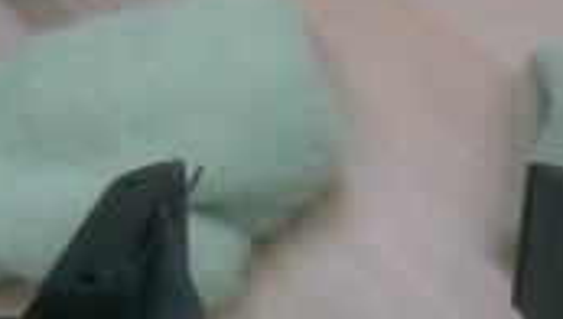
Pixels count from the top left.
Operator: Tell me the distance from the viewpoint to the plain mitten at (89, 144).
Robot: ~15.9 centimetres
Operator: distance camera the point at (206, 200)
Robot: ~15.3 centimetres
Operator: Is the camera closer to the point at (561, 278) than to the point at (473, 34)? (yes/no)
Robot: Yes
